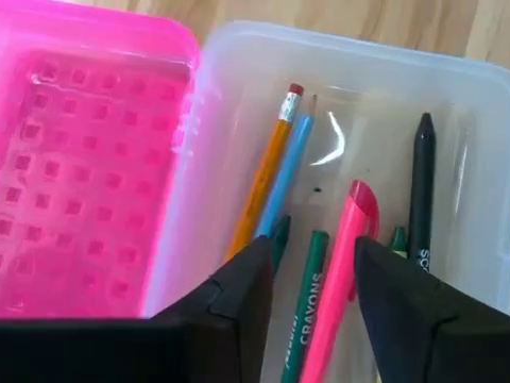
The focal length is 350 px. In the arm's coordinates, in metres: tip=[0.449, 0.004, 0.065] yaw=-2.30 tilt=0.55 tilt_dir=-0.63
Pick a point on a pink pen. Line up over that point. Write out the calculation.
Pink pen: pixel (340, 270)
Spot straight below the gripper: (316, 257)
Gap right in the picture ~ 0.011 m
Gap up in the picture ~ -0.006 m
Picture right, in the arm's axes = (cos(yaw), sin(yaw)) = (cos(-2.30), sin(-2.30)) = (-0.666, -0.746)
Picture up, in the arm's axes = (-sin(yaw), cos(yaw)) = (0.746, -0.666)
Move = gap right * picture right + gap up * picture up = 0.011 * (-0.666, -0.746) + (-0.006) * (0.746, -0.666) = (-0.012, -0.004) m
New position = tip + move = (0.449, 0.004) + (-0.012, -0.004) = (0.437, 0.000) m
Length of the move = sqrt((-0.012)**2 + (-0.004)**2) = 0.013 m
Already lined up (within 0.02 m)? 0.013 < 0.02, so yes
